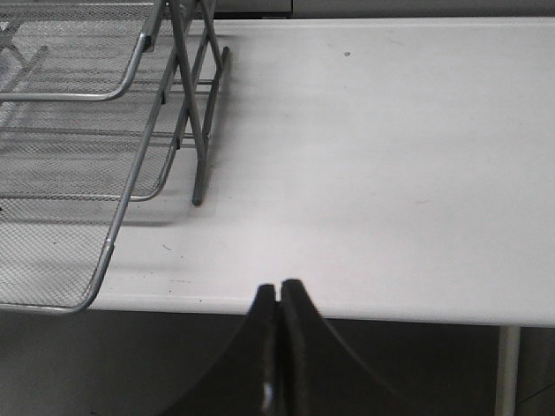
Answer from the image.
does the surface at [356, 263] sit further than 30 cm away from the lens
[A] Yes
[B] No
[A]
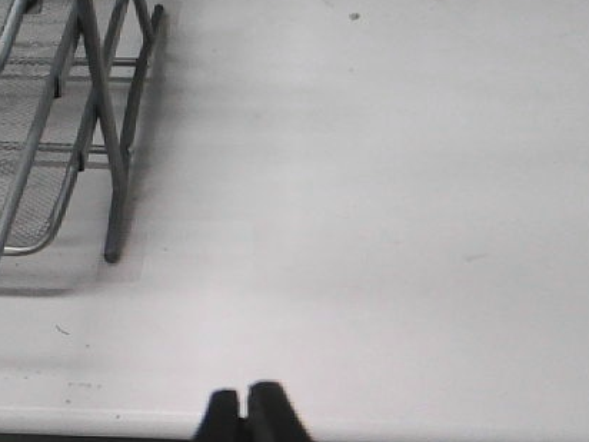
does the surface at [366, 421] sit further than 17 cm away from the lens
[A] Yes
[B] No
[A]
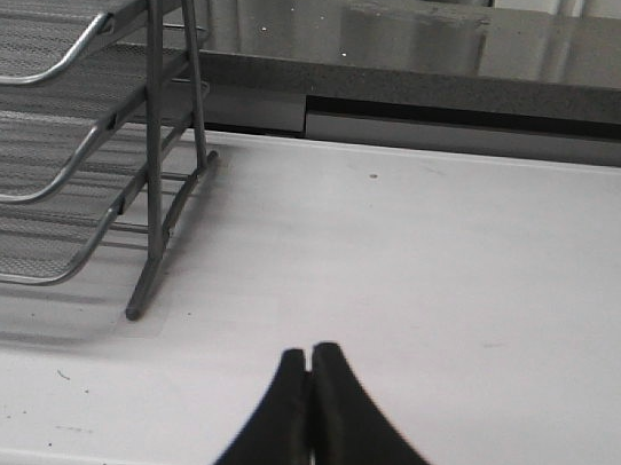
does the surface at [277, 181] sit further than 40 cm away from the lens
[A] No
[B] Yes
[B]
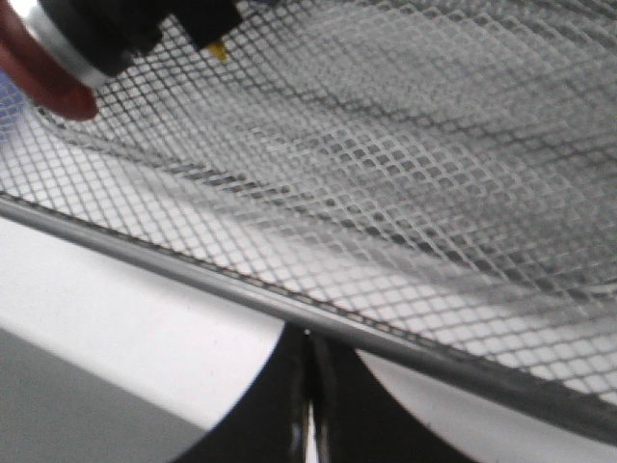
does the surface at [263, 419] sit further than 3.7 cm away from the lens
[A] Yes
[B] No
[A]
